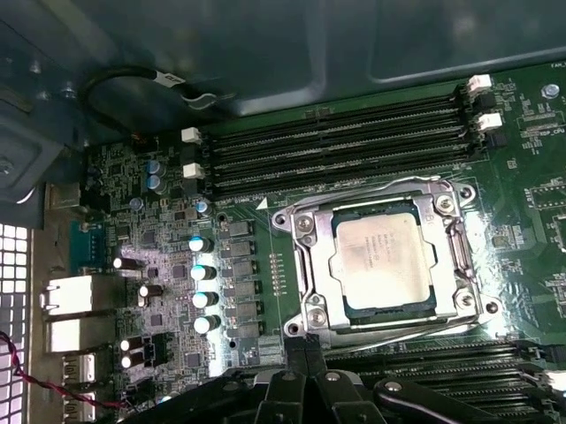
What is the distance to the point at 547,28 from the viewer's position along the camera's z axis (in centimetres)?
15.9

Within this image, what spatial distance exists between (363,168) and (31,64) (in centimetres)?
15.3

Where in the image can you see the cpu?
[384, 262]

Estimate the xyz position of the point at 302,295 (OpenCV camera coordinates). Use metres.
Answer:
(0.011, 0.039, 0.173)

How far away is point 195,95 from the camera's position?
7.12 inches

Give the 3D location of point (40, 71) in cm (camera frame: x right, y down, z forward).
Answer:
(-9.9, -5.9, 14.2)

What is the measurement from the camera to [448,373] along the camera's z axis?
158mm

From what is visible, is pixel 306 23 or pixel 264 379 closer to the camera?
pixel 264 379

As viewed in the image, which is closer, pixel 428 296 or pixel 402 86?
pixel 428 296

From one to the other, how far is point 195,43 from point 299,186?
0.084 m

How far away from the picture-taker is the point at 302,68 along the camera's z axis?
16.9 cm

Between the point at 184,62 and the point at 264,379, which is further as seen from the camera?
the point at 184,62

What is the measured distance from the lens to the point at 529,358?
14.9cm

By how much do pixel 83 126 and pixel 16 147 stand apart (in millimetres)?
43

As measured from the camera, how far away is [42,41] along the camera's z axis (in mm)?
131

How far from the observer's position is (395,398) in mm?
101

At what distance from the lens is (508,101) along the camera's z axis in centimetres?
18.1

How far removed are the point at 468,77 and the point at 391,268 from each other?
0.369ft

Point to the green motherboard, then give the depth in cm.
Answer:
(531, 204), 16.9 cm
